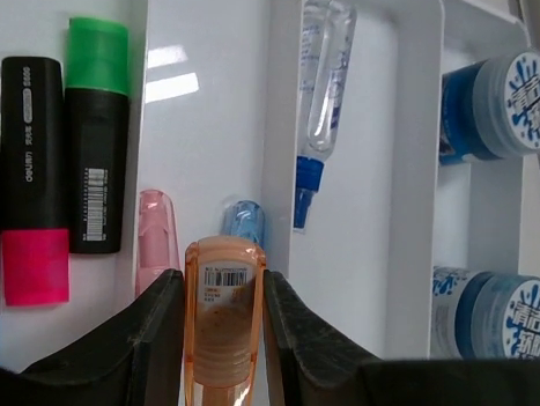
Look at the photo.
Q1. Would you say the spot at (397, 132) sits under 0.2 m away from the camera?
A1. no

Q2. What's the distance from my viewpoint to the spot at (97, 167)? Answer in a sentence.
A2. It's roughly 0.196 m from the lens.

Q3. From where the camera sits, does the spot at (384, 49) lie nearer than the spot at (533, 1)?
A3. yes

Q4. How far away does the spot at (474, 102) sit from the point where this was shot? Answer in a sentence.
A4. It's about 0.280 m away.

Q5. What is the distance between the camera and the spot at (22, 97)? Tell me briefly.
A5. 0.183 m or so.

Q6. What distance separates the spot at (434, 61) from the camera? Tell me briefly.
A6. 0.293 m.

